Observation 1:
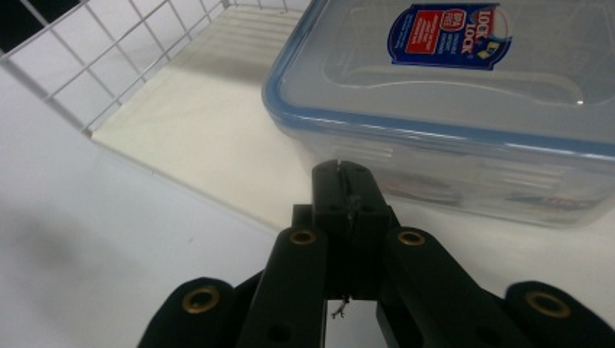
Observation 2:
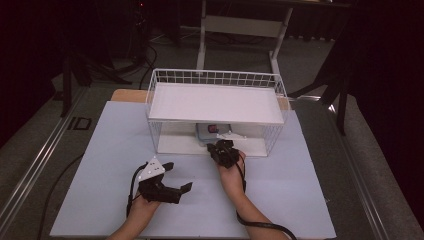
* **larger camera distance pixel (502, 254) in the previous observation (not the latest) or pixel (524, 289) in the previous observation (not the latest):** pixel (502, 254) in the previous observation (not the latest)
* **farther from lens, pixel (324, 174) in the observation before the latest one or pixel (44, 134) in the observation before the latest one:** pixel (44, 134) in the observation before the latest one
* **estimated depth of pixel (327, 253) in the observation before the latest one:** 2.7 inches
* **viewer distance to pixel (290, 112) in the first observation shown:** 4.2 inches
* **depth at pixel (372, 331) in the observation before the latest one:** 4.7 inches
